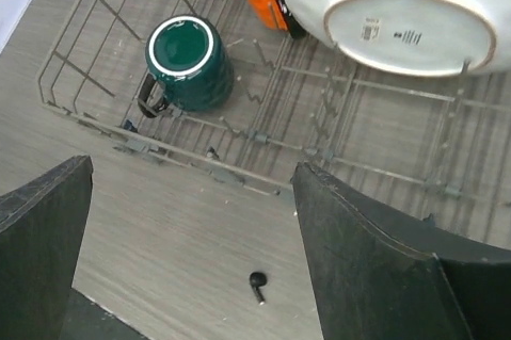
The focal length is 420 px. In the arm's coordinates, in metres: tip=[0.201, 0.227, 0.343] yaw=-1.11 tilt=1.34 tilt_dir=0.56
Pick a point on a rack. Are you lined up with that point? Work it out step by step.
Rack: at (445, 149)
Going straight down, the gripper lands at: (321, 269)
Offset right in the image: about 0.137 m
Offset up in the image: about 0.109 m
Image right, in the arm's axes = (cos(yaw), sin(yaw)) = (cos(-1.11), sin(-1.11)) = (0.445, -0.896)
Image up, in the arm's axes = (-sin(yaw), cos(yaw)) = (0.896, 0.445)
Move = offset right * image right + offset up * image up = 0.137 * (0.445, -0.896) + 0.109 * (0.896, 0.445) = (0.159, -0.074) m
Goal = tip + move = (0.201, 0.227) + (0.159, -0.074) = (0.360, 0.153) m
Length of the move = sqrt(0.159^2 + (-0.074)^2) = 0.175 m
Lined up (within 0.02 m)? 0.175 >= 0.02, so no
